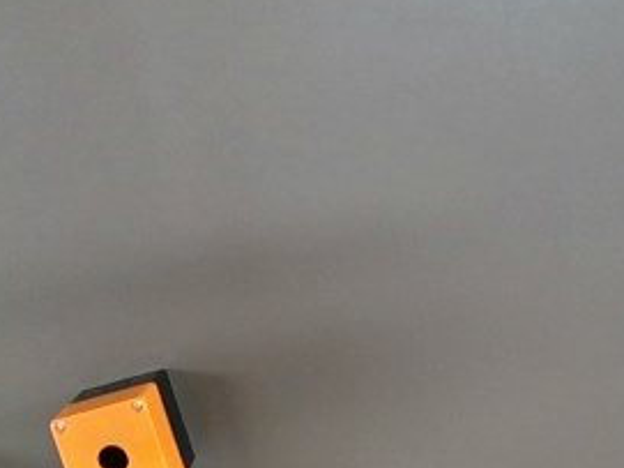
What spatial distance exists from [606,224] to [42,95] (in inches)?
16.80

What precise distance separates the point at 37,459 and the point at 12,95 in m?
0.284

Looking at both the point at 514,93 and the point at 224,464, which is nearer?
the point at 514,93

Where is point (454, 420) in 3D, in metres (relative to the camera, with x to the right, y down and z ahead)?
(0.109, 0.142, 0.681)

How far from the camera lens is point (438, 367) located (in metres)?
0.675

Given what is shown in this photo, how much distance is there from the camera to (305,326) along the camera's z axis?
0.679 metres

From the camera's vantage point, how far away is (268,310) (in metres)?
0.679

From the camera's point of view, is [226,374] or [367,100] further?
[226,374]

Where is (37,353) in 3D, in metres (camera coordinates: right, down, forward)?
(-0.210, 0.092, 0.702)

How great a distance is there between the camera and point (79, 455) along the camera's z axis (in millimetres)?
645

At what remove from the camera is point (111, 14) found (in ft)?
2.135

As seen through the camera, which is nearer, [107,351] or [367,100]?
[367,100]

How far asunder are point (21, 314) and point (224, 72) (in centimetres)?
24.3

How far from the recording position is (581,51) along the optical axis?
0.623m

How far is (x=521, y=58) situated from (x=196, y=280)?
29.0 centimetres

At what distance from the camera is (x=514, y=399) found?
0.674 m

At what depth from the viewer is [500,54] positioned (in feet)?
2.064

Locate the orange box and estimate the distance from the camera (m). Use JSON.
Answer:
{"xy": [120, 453], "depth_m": 0.656}
